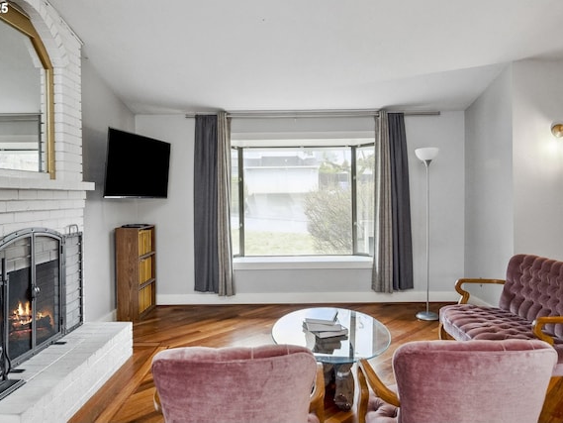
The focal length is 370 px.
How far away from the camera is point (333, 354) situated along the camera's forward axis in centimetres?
213

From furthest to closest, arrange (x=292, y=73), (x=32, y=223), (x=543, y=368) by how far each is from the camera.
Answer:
(x=292, y=73)
(x=32, y=223)
(x=543, y=368)

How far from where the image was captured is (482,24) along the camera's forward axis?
116 inches

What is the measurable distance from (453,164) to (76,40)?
4.23 meters

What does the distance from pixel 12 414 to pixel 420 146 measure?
450cm

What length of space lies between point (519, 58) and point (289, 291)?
11.3 feet

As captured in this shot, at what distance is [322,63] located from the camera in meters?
3.49

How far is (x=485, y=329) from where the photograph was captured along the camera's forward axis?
2.39m

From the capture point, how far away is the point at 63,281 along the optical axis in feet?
9.22

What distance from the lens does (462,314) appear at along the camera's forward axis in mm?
2720

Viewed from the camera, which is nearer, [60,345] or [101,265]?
[60,345]

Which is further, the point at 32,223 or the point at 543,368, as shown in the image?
the point at 32,223

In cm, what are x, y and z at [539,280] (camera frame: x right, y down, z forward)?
(185, 49, 263)

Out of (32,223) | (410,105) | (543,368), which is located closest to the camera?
(543,368)

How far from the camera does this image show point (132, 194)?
12.3 ft

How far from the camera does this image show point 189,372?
1.14 metres

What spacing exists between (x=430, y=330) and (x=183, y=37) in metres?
3.57

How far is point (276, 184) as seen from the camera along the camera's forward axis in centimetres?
506

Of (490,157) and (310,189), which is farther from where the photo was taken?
(310,189)

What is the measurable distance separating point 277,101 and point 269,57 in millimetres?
846

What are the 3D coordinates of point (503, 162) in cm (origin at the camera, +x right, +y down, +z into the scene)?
(219, -48, 364)

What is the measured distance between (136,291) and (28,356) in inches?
61.3

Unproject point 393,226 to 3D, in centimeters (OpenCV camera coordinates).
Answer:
(136, 18, 446)
